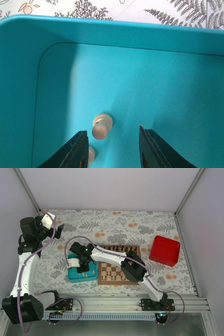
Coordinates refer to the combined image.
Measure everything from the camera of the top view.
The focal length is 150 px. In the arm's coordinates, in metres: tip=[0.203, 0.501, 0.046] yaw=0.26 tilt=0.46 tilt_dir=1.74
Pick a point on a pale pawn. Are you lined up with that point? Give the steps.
Pale pawn: at (101, 126)
Spot straight below the gripper: (115, 126)
Offset right in the image ≈ -0.011 m
Offset up in the image ≈ 0.007 m
Image right, in the arm's axes = (cos(yaw), sin(yaw)) = (cos(0.26), sin(0.26)) = (0.966, 0.257)
Image up, in the arm's axes = (-sin(yaw), cos(yaw)) = (-0.257, 0.966)
Move = offset right × image right + offset up × image up = -0.011 × (0.966, 0.257) + 0.007 × (-0.257, 0.966) = (-0.012, 0.004) m
New position = tip + move = (0.203, 0.501) + (-0.012, 0.004) = (0.191, 0.505) m
Distance to move = √((-0.012)² + 0.004²) = 0.013 m
Lined up (within 0.02 m)? 0.013 < 0.02, so yes
